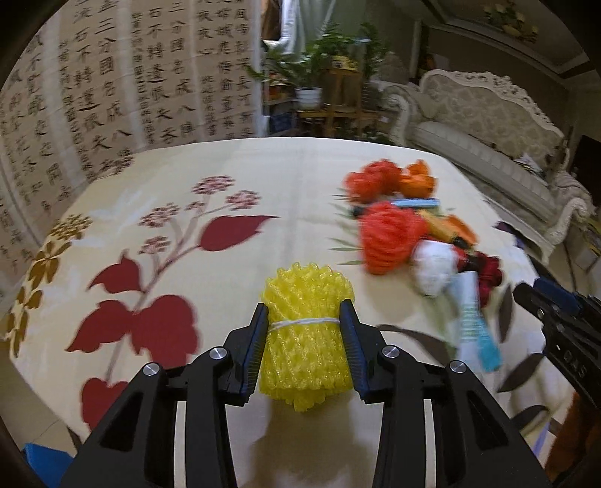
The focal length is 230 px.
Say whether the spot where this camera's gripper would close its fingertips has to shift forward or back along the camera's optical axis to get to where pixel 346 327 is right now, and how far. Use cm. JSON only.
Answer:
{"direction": "back", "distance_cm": 3.4}

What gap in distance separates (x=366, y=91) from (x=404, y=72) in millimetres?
2975

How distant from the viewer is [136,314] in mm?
155

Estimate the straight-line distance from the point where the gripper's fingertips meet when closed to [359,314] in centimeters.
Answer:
5.8

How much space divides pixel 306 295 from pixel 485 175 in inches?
67.11

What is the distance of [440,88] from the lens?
146.1 centimetres

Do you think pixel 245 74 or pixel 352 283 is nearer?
pixel 352 283

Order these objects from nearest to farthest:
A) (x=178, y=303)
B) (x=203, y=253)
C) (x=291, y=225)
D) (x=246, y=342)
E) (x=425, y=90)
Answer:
(x=246, y=342) → (x=178, y=303) → (x=203, y=253) → (x=291, y=225) → (x=425, y=90)

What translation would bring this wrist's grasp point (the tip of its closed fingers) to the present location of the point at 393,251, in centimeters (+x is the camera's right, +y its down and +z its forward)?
(6.8, -3.5, 3.4)

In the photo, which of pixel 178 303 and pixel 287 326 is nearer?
pixel 287 326

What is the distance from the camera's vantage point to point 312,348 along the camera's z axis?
3.76 inches

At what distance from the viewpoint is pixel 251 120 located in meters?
1.038

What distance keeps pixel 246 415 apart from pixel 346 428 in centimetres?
6.2

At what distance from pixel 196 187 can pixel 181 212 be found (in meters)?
0.059

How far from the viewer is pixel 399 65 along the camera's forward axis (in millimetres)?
2670

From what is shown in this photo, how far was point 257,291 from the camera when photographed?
180 millimetres

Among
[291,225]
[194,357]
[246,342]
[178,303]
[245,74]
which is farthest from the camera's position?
[245,74]

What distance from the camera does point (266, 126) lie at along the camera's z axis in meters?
1.122

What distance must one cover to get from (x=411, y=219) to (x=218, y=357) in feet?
0.597

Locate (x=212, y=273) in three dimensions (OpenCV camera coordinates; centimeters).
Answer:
(-8.0, 1.9, 19.1)

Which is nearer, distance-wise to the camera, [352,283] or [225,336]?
[225,336]

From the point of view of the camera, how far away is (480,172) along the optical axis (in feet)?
3.817

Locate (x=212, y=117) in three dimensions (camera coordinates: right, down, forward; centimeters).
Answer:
(-42.2, -62.4, 87.8)

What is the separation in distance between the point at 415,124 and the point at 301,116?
881 millimetres

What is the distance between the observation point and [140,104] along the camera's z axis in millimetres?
592

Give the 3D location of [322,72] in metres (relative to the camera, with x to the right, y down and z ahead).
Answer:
(0.114, -1.096, 1.090)

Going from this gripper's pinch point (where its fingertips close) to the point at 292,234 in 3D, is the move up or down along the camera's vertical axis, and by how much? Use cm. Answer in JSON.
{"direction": "up", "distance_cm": 5.2}
